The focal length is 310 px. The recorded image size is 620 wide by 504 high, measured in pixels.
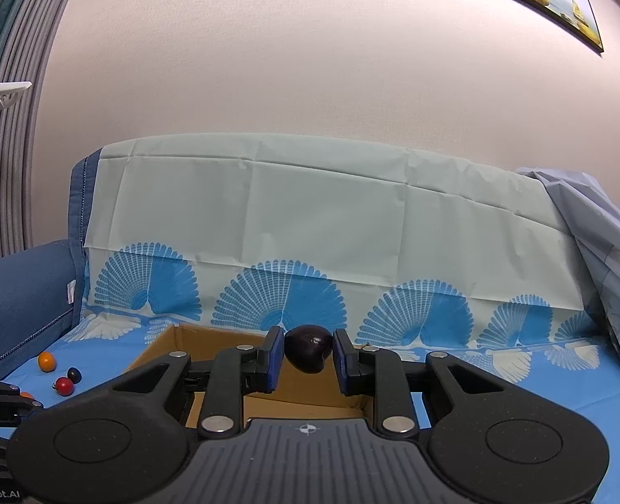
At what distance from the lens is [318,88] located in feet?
2.38

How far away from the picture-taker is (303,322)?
0.62m

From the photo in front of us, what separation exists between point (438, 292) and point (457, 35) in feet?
2.58

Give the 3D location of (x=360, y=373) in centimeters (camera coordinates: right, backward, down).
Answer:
(1.7, -9.5, 4.0)

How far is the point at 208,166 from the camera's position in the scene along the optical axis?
0.61 metres

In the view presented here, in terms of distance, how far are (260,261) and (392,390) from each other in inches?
21.73

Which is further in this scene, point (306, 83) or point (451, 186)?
point (306, 83)

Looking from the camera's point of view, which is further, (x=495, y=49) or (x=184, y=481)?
(x=495, y=49)

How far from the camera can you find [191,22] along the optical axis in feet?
2.23

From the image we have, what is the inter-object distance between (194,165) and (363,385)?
0.62 meters

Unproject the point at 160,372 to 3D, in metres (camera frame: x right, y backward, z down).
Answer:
(-0.045, -0.080, 0.036)

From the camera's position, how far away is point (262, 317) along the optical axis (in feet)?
2.01

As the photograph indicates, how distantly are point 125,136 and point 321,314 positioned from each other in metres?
0.74

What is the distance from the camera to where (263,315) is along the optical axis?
611 millimetres

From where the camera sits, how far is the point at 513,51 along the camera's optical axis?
70.4 centimetres

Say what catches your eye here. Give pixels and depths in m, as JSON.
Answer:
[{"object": "dark purple fruit", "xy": [310, 349], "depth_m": 0.131}]

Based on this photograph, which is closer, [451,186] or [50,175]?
[451,186]

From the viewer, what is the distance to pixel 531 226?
25.10 inches
